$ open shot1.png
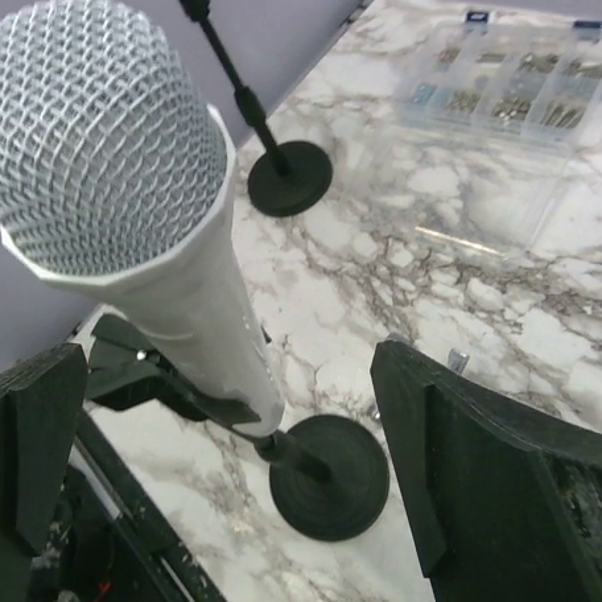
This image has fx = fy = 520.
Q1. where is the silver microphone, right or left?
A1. Left

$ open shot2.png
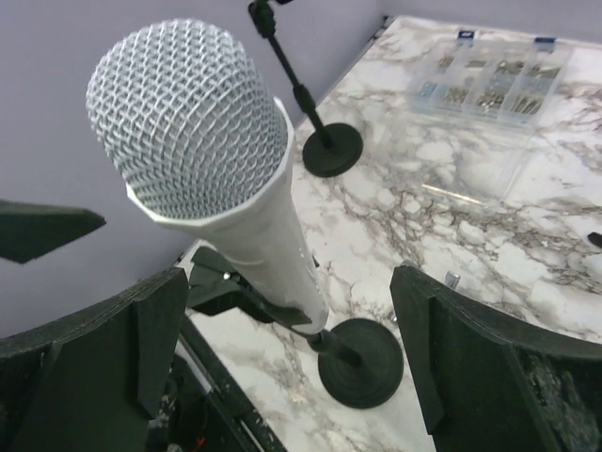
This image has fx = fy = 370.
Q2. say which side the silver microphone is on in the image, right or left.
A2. Left

